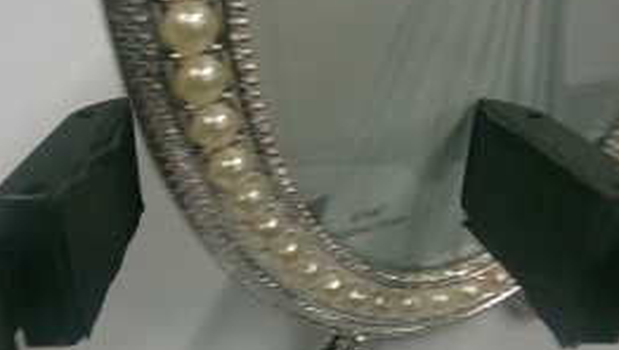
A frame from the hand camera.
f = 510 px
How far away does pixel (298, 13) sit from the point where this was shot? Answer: I'd estimate 0.082 m.
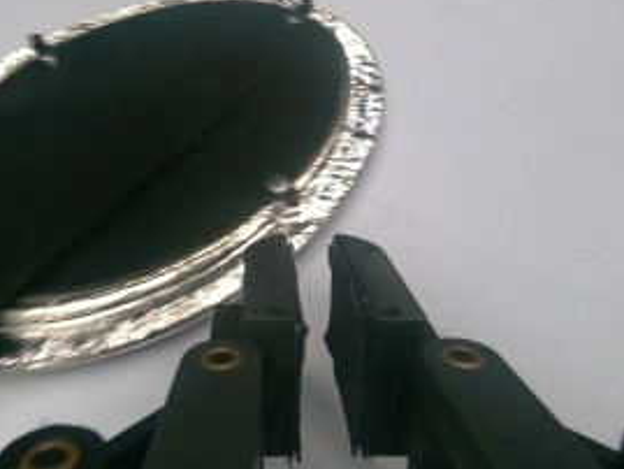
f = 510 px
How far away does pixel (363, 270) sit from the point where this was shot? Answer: I'd estimate 0.088 m.
